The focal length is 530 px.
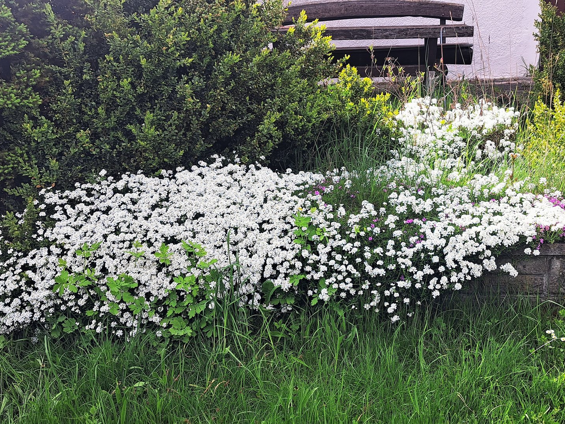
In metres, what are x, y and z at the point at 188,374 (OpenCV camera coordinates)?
(-0.41, 0.72, 2.39)

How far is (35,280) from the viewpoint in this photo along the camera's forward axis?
8.54 feet

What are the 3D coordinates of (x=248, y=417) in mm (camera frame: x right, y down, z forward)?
(-128, 798, 2085)

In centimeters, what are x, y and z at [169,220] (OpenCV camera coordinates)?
(-57, 4, 276)

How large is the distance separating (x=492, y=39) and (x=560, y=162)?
10.3 ft

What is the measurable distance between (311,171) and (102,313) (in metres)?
1.61

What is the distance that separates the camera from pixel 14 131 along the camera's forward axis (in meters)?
2.95

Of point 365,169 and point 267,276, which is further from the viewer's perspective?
point 365,169

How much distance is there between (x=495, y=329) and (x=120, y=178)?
2.20 metres

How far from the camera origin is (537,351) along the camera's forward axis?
7.58 feet

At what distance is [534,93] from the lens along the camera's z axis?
4369mm

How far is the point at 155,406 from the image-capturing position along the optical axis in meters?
2.16

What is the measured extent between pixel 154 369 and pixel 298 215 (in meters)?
0.95

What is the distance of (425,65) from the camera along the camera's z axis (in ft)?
17.1

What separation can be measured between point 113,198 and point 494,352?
2053mm

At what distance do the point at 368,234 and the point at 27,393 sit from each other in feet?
5.42

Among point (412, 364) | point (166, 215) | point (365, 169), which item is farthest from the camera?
point (365, 169)

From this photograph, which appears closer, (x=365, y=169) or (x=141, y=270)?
(x=141, y=270)

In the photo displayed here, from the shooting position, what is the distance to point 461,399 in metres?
2.06

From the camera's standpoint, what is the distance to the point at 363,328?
249 cm

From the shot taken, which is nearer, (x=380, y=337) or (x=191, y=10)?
(x=380, y=337)

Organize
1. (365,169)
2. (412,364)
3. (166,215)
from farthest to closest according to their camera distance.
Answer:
(365,169) → (166,215) → (412,364)

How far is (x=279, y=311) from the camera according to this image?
2594 mm
